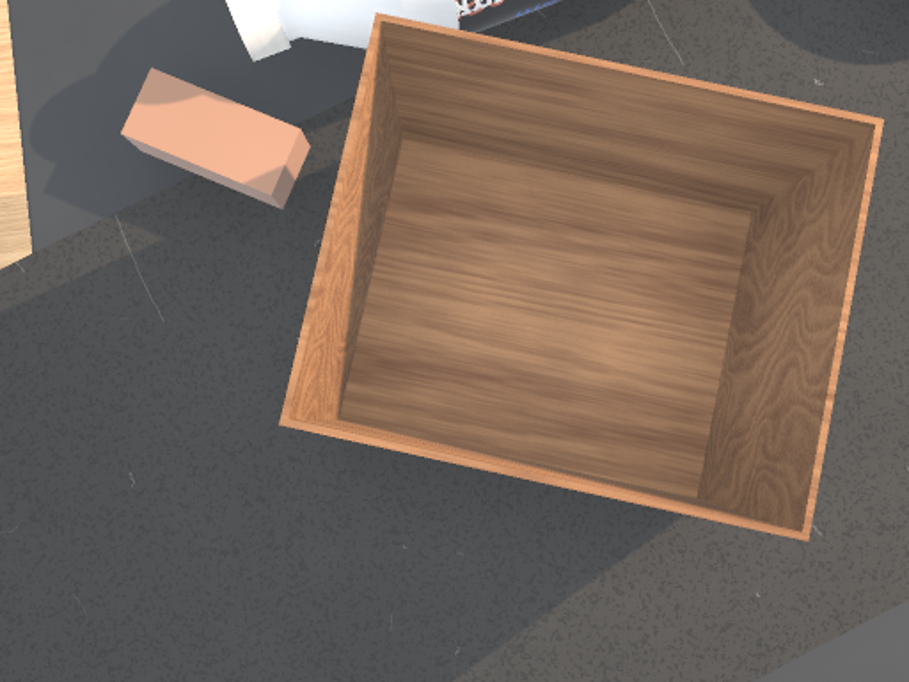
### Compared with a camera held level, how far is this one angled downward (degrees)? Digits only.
85

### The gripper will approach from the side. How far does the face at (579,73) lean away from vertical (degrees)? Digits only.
0

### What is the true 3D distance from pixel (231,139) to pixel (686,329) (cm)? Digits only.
16.7

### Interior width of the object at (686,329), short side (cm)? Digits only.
10.1

